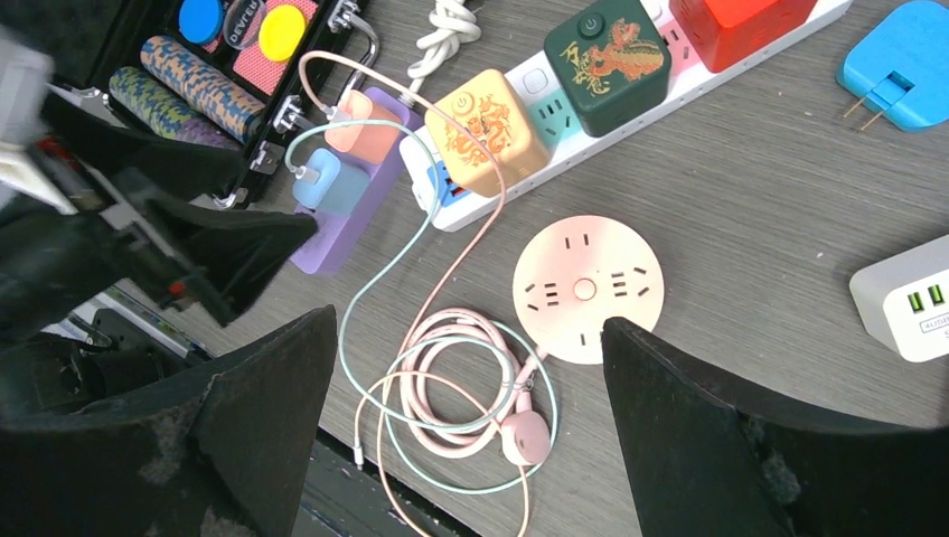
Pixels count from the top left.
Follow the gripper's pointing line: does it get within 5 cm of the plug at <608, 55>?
no

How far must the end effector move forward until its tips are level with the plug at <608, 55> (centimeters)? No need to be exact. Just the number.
18

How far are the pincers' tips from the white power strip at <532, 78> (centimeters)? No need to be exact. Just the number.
25

